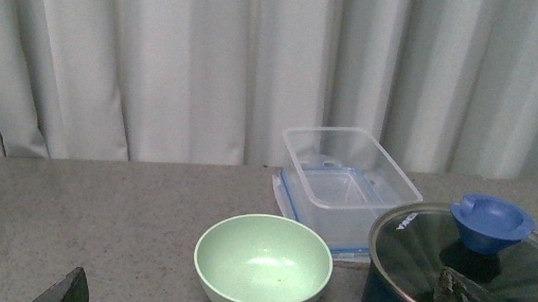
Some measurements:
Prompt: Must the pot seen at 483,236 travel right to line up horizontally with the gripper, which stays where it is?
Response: No.

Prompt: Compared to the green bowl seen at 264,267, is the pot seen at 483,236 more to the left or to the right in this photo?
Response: Right.

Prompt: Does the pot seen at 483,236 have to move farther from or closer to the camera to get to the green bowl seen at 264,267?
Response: Farther.

